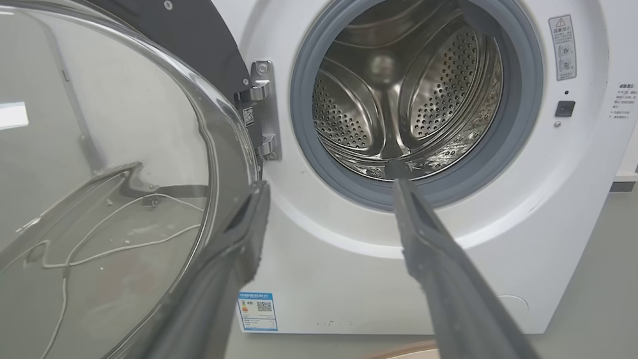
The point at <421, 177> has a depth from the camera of 0.51 m.
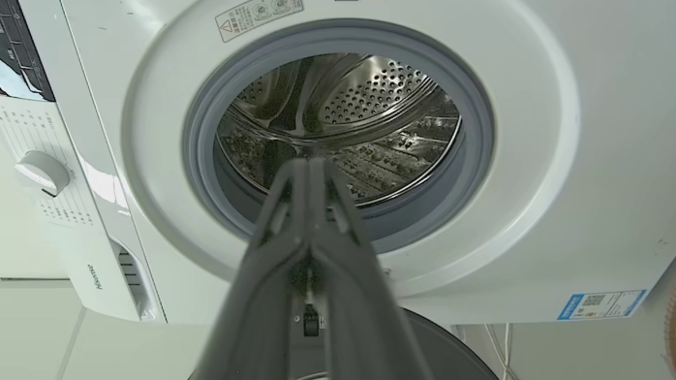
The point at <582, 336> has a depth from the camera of 0.98 m.
